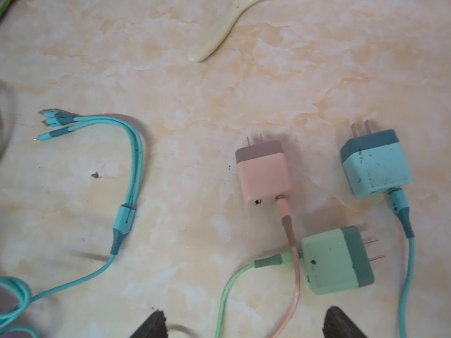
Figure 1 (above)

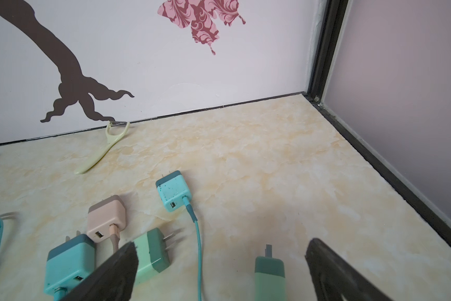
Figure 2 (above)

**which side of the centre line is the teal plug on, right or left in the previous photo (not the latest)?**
Right

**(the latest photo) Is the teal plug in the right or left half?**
Left

